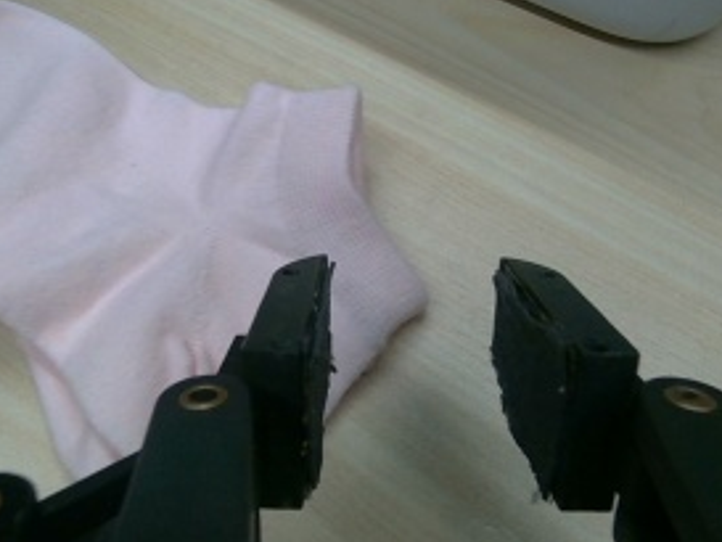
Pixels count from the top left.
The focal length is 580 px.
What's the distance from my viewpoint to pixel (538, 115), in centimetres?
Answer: 16.6 cm
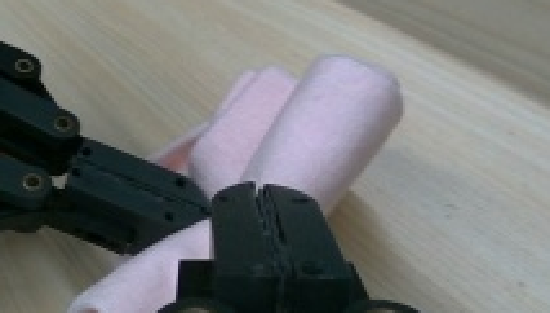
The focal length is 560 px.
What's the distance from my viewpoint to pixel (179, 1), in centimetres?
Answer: 24.6 cm
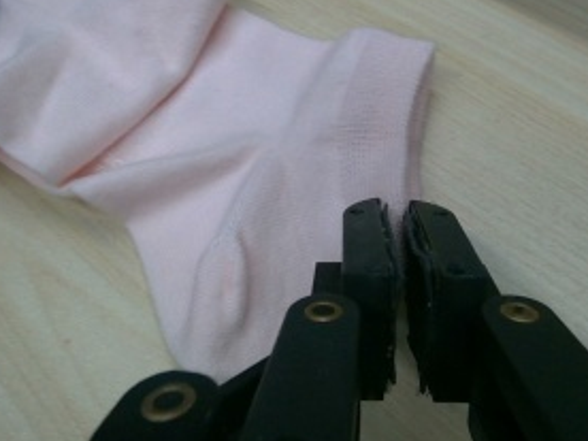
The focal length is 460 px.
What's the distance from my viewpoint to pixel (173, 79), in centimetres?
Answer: 14.2 cm
